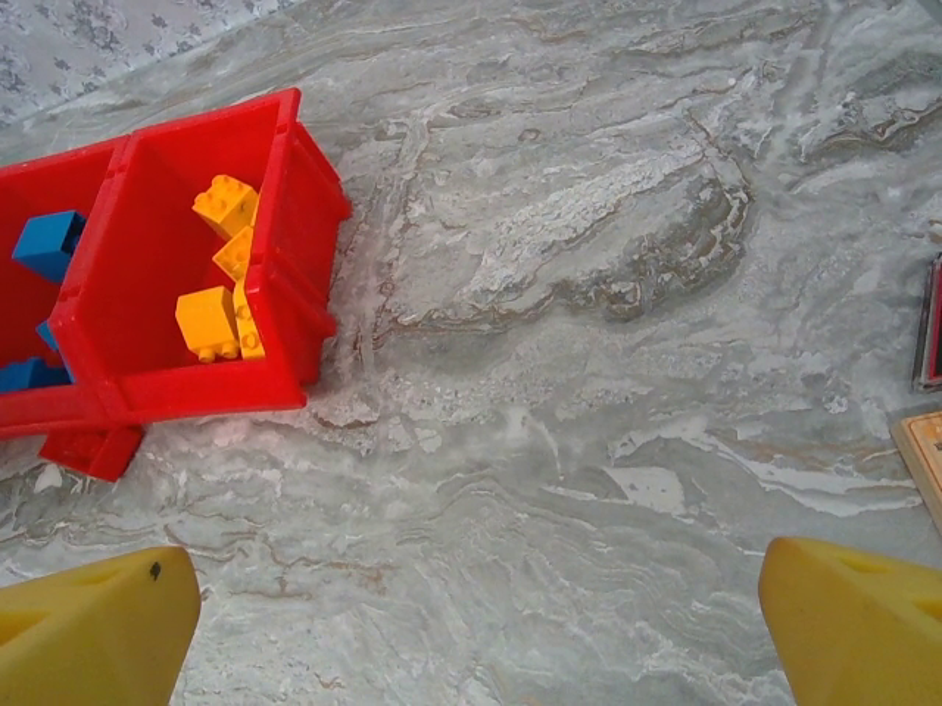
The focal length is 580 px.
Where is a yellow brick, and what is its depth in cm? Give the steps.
Pixel: (227, 205)
Edges: (209, 225), (246, 184)
Span in the image = √((246 − 209)² + (225 − 184)²) = 55 px
Physical span ≈ 3.5 cm
Depth = focal length × physical span / span in the image = 580 × 3.5 / 55 = 36.9 cm
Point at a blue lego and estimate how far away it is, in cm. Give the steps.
Pixel: (50, 236)
Edges: (36, 272), (58, 214)
Span in the image = √((58 − 36)² + (272 − 214)²) = 62 px
Physical span ≈ 4.1 cm
Depth = focal length × physical span / span in the image = 580 × 4.1 / 62 = 38.4 cm
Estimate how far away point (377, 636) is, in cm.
26.2
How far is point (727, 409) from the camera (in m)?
0.26
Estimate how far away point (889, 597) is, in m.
0.07
